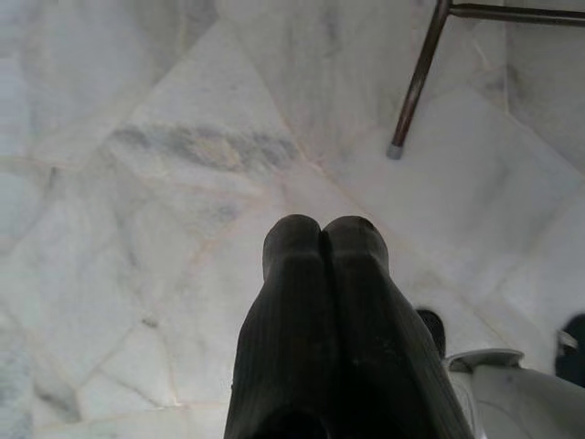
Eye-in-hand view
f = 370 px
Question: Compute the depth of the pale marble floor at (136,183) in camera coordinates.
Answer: 722 millimeters.

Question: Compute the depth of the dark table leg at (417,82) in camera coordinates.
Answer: 564 millimeters.

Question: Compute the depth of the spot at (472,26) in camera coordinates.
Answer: 648 millimeters.

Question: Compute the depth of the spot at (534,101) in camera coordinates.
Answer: 621 millimeters.

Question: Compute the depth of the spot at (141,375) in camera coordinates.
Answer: 683 millimeters.

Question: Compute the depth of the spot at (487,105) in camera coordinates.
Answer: 630 millimeters.

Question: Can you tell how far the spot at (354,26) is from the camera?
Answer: 684 millimeters.

